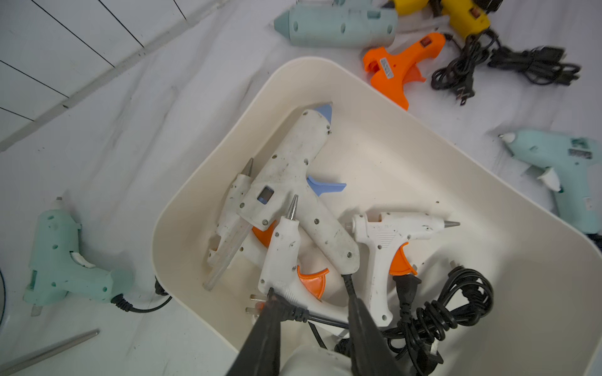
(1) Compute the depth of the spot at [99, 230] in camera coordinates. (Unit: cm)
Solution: 26.3
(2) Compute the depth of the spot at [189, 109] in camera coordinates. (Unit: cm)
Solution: 28.5
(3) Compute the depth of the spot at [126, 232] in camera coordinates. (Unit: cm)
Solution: 26.2
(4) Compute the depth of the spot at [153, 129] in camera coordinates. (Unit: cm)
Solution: 28.1
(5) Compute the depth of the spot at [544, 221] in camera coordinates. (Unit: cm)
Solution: 19.0
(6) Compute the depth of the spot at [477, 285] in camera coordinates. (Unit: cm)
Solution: 21.6
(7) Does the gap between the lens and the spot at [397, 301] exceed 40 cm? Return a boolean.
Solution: False
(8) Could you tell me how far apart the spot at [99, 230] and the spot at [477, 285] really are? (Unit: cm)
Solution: 43.9
